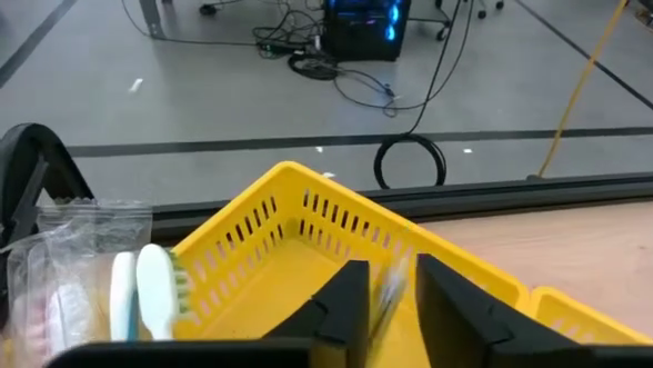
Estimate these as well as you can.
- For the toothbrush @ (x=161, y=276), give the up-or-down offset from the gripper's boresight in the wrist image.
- down: 1.7 cm
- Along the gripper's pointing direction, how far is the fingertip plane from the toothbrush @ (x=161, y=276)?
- 2.2 cm
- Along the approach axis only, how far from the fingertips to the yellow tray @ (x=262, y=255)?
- 9.6 cm
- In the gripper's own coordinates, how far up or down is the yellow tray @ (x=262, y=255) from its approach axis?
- down: 4.8 cm
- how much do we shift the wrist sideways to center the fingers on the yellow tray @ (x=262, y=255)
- left: 6.8 cm
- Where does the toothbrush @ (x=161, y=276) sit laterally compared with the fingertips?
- left: 8.5 cm
